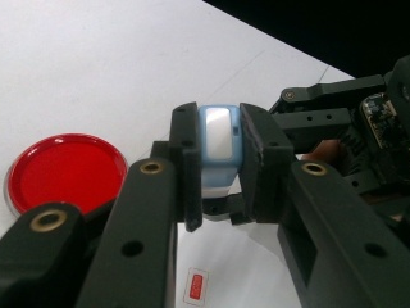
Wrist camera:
| nearer to lens (the spot at (95, 128) / the red disc at (68, 172)) | The red disc at (68, 172). |
| range to the spot at (279, 166) | 8 cm. |
| distance the spot at (318, 279) to the spot at (279, 166) | 3 cm. |
| the spot at (250, 31) distance from viewpoint | 45 cm. |
| farther from camera (the spot at (318, 279) vs the spot at (104, 187)) | The spot at (104, 187). |
| the red disc at (68, 172) to the spot at (250, 31) dist | 37 cm. |
| the spot at (99, 81) distance from viewpoint | 28 cm. |
